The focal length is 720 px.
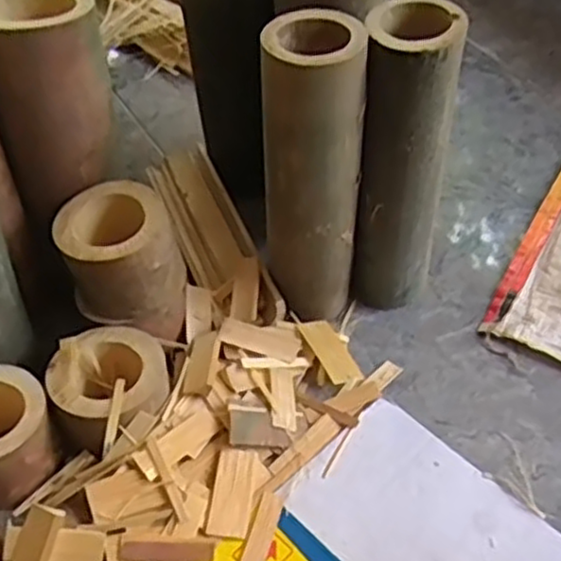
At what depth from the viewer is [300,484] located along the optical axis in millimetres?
588

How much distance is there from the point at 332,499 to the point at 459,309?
260 mm

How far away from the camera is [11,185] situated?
637mm

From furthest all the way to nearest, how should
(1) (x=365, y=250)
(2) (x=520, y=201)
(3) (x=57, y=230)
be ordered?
(2) (x=520, y=201)
(1) (x=365, y=250)
(3) (x=57, y=230)

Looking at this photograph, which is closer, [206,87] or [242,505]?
[242,505]

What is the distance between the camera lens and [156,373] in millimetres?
595

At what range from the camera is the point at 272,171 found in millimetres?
611

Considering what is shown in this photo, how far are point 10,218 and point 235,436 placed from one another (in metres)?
0.269

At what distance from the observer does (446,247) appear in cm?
79.1

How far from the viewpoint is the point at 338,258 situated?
0.674 meters

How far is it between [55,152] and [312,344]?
0.278 m

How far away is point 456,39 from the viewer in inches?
21.70

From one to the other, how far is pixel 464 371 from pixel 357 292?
13.9 centimetres

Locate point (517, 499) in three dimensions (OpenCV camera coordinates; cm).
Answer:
(19.6, 18.1, 57.4)

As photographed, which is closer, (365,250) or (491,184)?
(365,250)

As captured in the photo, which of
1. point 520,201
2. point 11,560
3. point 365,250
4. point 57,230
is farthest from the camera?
point 520,201

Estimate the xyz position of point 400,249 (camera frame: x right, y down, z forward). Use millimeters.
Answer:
(113, -29, 671)

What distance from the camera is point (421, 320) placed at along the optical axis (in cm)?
72.2

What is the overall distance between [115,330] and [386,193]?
0.865 feet

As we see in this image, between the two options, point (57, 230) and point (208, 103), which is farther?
point (208, 103)

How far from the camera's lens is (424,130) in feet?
1.934

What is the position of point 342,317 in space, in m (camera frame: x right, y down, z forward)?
(0.064, 0.038, 0.725)

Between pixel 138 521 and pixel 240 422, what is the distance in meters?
0.113
